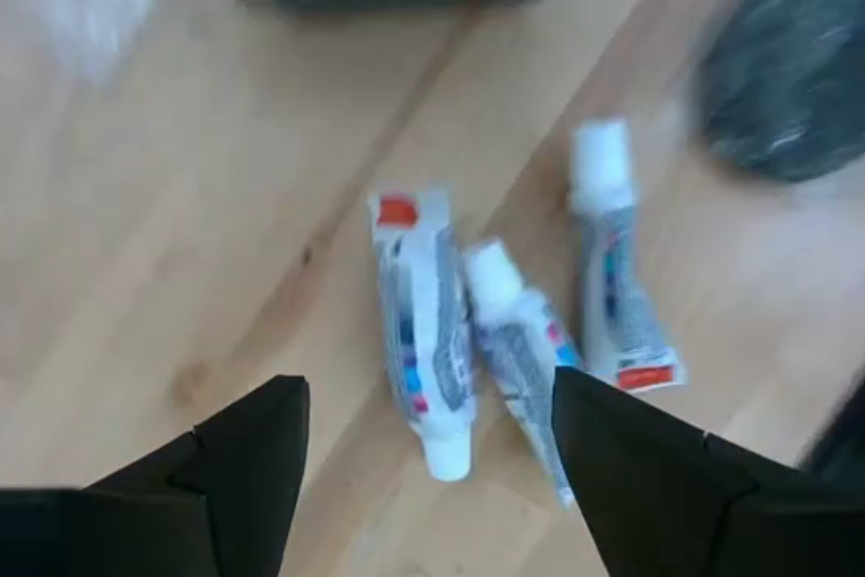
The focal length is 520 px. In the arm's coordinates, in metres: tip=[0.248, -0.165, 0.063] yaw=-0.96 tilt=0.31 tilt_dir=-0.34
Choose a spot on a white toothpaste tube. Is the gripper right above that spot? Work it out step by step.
White toothpaste tube: pixel (428, 342)
Where the gripper would land: (353, 311)
Offset right in the image ≈ 0.020 m
Offset up in the image ≈ -0.007 m
Image right, in the arm's axes = (cos(yaw), sin(yaw)) = (cos(-0.96), sin(-0.96)) = (0.574, -0.819)
Image up, in the arm's axes = (-sin(yaw), cos(yaw)) = (0.819, 0.574)
Move = offset right · image right + offset up · image up = 0.020 · (0.574, -0.819) + (-0.007) · (0.819, 0.574) = (0.006, -0.020) m
New position = tip + move = (0.248, -0.165) + (0.006, -0.020) = (0.254, -0.185) m
Length of the move = √(0.006² + (-0.020)²) = 0.021 m
Lined up (within 0.02 m)? 0.021 ≥ 0.02, so no
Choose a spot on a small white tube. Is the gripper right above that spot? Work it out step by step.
Small white tube: pixel (524, 338)
Where the gripper would land: (353, 311)
Offset right in the image ≈ 0.055 m
Offset up in the image ≈ -0.008 m
Image right, in the arm's axes = (cos(yaw), sin(yaw)) = (cos(-0.96), sin(-0.96)) = (0.574, -0.819)
Image up, in the arm's axes = (-sin(yaw), cos(yaw)) = (0.819, 0.574)
Move = offset right · image right + offset up · image up = 0.055 · (0.574, -0.819) + (-0.008) · (0.819, 0.574) = (0.025, -0.050) m
New position = tip + move = (0.248, -0.165) + (0.025, -0.050) = (0.273, -0.215) m
Length of the move = √(0.025² + (-0.050)²) = 0.056 m
Lined up (within 0.02 m)? 0.056 ≥ 0.02, so no
